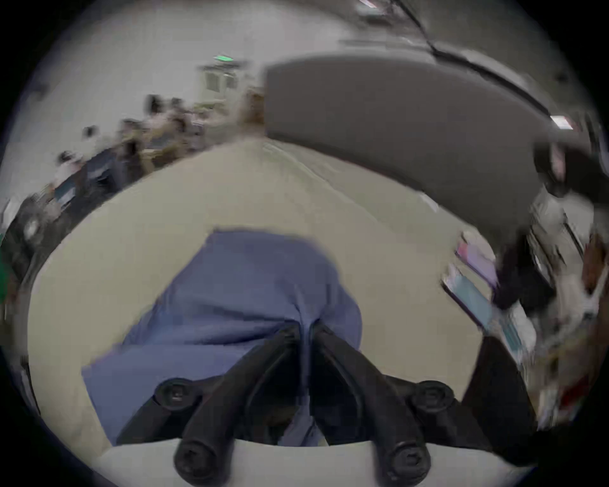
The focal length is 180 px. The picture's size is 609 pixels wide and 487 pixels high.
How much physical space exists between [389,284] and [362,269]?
6.0cm

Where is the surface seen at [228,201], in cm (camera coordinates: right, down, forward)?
(-21.6, -12.2, 47.5)

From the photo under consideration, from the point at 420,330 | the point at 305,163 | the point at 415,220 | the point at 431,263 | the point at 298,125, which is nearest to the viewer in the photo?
the point at 420,330

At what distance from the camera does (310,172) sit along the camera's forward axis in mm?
589

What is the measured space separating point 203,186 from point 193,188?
1.55 inches

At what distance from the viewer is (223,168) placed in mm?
637

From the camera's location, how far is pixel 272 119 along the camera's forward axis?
2.798 ft

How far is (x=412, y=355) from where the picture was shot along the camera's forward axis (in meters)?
0.22

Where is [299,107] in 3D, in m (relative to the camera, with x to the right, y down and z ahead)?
(-0.027, -0.650, 0.692)

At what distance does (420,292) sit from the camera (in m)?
0.29

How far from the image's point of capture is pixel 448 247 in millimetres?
371

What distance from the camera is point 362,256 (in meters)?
0.35

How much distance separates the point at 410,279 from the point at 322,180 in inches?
15.47

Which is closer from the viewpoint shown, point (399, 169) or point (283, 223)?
point (283, 223)

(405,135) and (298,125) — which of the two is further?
(298,125)

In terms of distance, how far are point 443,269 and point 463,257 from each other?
9.7 centimetres

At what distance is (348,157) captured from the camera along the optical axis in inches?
27.06

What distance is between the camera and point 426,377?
187 millimetres

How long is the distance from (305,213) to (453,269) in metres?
0.38

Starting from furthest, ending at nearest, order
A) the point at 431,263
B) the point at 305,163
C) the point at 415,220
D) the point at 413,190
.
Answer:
the point at 305,163 > the point at 413,190 > the point at 415,220 > the point at 431,263

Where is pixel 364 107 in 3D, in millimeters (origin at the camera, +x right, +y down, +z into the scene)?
(216, -496, 504)

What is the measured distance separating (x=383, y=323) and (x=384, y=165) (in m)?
0.57

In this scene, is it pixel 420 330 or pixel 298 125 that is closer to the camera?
pixel 420 330
